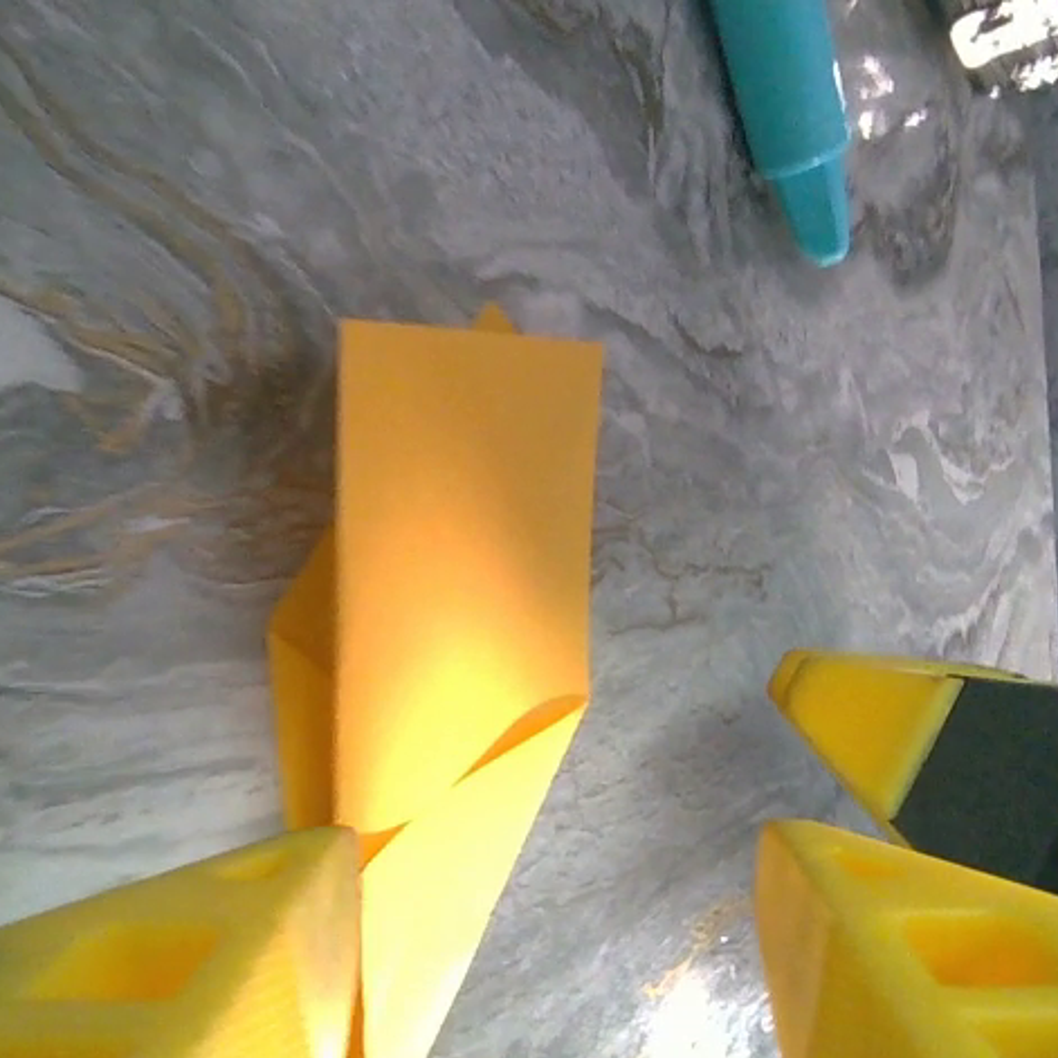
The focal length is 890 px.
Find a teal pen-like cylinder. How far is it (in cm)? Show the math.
Pixel: (778, 43)
Endpoints: (747, 138), (844, 115)
Size in the image = √((844 − 747)² + (138 − 115)²) = 100 px
True size ≈ 3.1 cm
Depth = focal length × true size / size in the image = 890 × 3.1 / 100 = 27.6 cm
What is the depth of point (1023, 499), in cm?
52.7
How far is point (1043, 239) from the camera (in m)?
0.598
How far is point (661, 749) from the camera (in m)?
0.274
